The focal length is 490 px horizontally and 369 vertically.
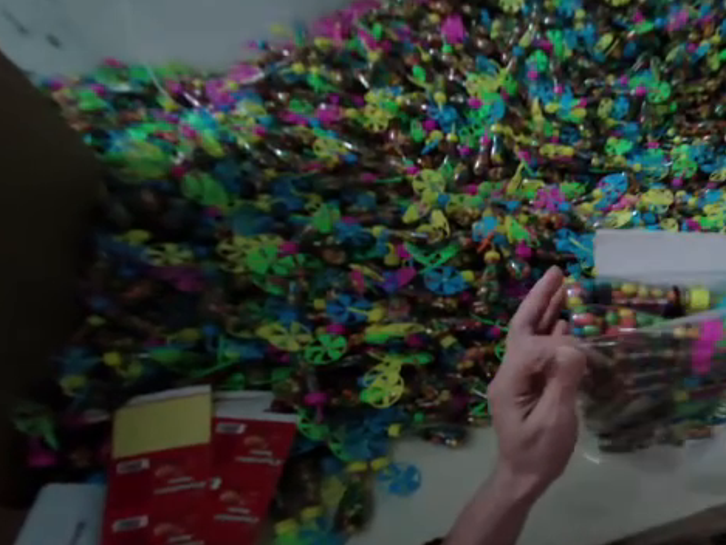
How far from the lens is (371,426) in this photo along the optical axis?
57.0 cm

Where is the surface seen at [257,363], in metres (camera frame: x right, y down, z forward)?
(-0.110, 0.137, 0.662)

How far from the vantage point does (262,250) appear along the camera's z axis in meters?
0.684

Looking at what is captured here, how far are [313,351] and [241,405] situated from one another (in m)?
0.100

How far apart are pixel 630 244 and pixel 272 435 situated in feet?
1.486

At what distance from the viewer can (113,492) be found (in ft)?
1.946

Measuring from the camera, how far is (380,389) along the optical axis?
50.6 cm

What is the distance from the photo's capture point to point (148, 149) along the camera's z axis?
3.183 ft

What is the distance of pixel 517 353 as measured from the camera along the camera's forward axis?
25.1 centimetres

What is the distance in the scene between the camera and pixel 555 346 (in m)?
0.237

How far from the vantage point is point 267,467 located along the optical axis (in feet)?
1.776

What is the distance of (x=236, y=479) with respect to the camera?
1.803 ft

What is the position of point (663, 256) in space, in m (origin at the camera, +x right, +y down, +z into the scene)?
(0.148, -0.015, 0.228)

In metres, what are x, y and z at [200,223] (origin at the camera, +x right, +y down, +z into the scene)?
(-0.184, -0.078, 0.808)
